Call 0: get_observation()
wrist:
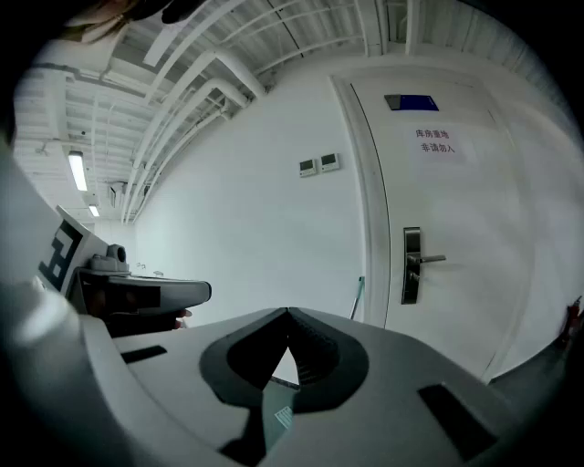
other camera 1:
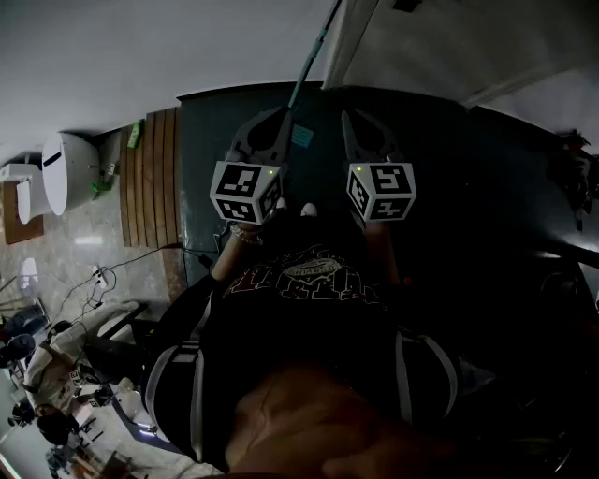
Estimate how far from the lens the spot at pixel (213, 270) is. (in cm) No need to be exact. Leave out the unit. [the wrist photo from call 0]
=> 94
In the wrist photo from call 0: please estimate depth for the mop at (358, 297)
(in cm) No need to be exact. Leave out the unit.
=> 56
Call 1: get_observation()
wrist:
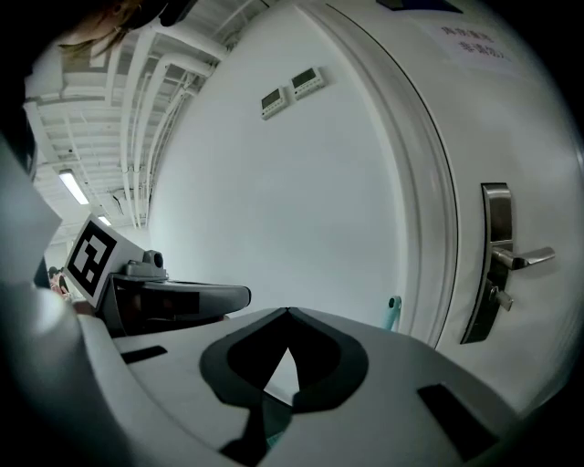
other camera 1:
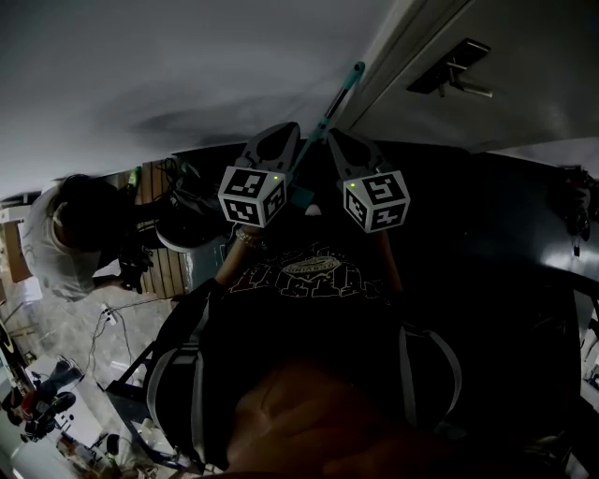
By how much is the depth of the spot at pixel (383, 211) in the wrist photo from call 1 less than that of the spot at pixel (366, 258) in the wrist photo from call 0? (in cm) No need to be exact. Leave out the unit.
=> 31
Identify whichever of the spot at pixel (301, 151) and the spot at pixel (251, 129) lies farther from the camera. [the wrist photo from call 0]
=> spot at pixel (251, 129)
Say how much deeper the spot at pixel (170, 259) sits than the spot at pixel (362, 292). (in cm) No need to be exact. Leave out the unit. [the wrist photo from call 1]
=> 95
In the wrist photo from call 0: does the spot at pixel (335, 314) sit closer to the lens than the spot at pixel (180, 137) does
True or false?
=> True
